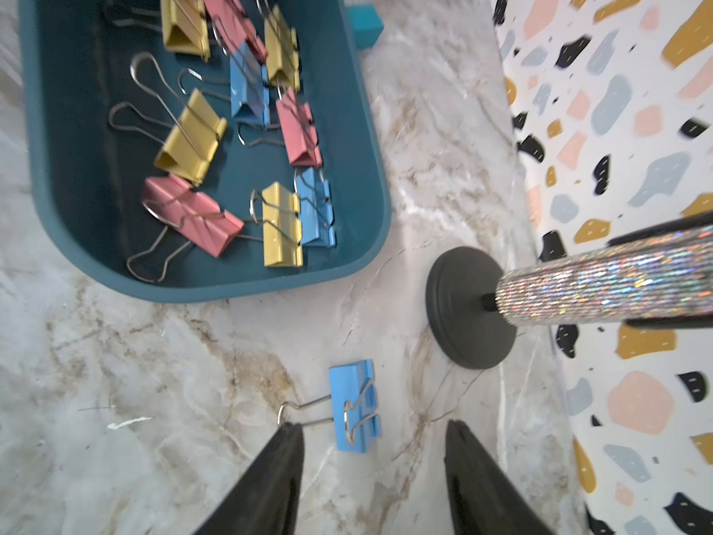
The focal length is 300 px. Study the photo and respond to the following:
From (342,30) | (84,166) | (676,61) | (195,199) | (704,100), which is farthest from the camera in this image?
(676,61)

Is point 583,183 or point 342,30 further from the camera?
point 583,183

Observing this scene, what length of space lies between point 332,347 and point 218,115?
179mm

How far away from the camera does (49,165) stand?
0.405ft

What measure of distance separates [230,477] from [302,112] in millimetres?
243

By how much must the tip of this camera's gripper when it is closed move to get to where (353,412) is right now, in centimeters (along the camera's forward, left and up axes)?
(10.4, 0.8, -3.9)

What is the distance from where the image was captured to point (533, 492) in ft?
0.92

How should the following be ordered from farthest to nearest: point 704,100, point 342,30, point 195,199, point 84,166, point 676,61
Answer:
point 676,61 > point 704,100 > point 342,30 > point 195,199 > point 84,166

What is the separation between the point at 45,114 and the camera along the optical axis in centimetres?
12.7

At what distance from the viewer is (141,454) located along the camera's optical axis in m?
0.17

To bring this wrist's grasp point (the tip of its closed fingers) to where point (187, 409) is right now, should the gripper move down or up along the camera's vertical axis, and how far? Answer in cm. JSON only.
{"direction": "down", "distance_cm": 2.6}

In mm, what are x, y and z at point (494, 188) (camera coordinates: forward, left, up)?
(364, -174, 92)

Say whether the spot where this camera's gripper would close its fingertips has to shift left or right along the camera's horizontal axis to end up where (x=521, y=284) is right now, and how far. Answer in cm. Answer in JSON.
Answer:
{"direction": "right", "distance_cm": 10.5}

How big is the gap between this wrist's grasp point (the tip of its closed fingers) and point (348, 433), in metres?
0.12

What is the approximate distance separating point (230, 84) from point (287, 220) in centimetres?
11.0

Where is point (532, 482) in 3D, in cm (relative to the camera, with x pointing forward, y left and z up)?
(28.2, -17.3, -19.5)

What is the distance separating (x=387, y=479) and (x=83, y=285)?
22.5cm

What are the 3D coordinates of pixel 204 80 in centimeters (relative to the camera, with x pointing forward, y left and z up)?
(22.4, 10.9, 12.6)

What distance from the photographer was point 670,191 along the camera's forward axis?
0.947 ft

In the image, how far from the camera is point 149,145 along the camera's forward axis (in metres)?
0.20

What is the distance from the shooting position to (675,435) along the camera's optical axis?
275mm

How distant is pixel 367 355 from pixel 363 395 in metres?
0.04

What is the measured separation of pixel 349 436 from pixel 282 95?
0.25m

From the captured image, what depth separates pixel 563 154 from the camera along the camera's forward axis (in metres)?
0.39

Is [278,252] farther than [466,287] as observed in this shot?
No

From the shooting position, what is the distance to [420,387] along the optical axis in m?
0.25
